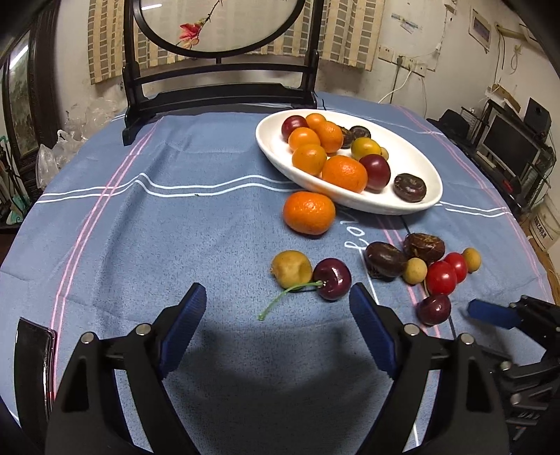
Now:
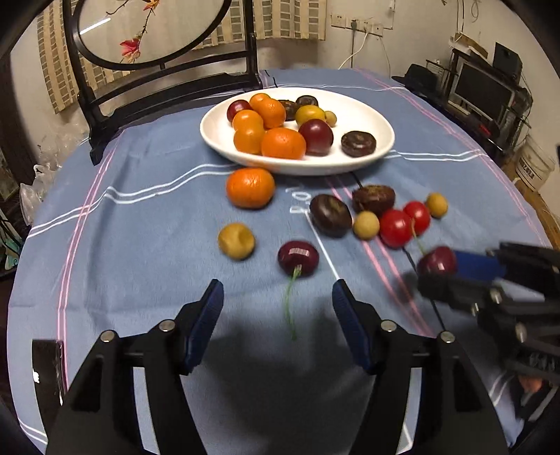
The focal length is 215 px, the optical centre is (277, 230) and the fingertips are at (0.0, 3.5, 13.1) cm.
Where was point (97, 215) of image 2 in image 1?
[123, 201]
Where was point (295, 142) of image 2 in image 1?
[361, 176]
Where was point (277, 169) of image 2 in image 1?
[337, 198]
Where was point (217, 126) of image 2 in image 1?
[270, 137]
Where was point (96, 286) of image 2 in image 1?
[110, 286]
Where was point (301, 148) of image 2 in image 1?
[364, 183]
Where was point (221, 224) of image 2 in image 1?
[272, 246]
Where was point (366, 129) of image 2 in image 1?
[417, 174]
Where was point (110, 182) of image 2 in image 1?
[143, 168]
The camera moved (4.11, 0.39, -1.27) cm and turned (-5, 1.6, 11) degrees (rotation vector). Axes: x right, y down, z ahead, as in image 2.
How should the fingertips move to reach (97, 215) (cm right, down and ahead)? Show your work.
Same point in image 1: (123, 201)
Lens distortion: too large to triangulate
Estimated depth ≈ 17.8 cm
Right of the camera ≈ -20.1 cm
Down from the camera ≈ -1.7 cm
Offset = (right, down, depth) − fingertips = (-20.1, -1.7, 17.8) − (0.0, 3.5, 13.1) = (-20.1, -5.2, 4.7) cm
If I closed now, would that point be between the fingertips? no
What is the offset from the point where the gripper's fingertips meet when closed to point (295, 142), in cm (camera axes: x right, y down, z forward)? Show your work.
Same point in image 1: (361, 176)
Lens distortion: too large to triangulate
Estimated depth ≈ 19.2 cm
Right of the camera ≈ 1.7 cm
Down from the camera ≈ -8.3 cm
Offset = (right, down, depth) − fingertips = (1.7, -8.3, 19.2) − (0.0, 3.5, 13.1) = (1.7, -11.8, 6.1) cm
If I closed now, would that point be between the fingertips? no
